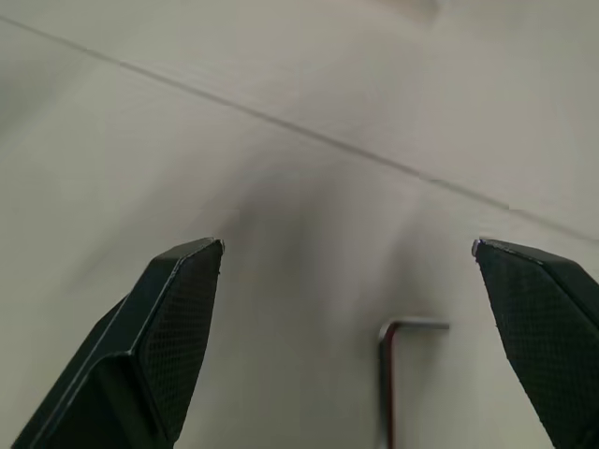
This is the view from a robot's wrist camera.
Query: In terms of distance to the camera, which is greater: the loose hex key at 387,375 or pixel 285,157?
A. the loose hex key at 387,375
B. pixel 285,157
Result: B
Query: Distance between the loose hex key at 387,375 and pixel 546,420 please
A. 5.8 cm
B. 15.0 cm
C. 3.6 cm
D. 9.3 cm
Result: A
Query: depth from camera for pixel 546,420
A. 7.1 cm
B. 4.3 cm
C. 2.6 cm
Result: A
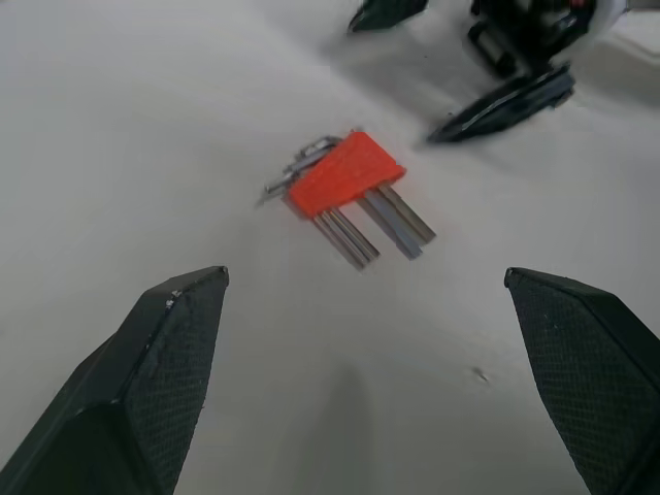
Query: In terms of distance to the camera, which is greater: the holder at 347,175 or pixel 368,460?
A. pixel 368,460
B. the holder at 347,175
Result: B
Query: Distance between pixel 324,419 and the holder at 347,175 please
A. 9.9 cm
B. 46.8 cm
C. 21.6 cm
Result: A
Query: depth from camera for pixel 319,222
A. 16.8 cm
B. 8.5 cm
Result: A
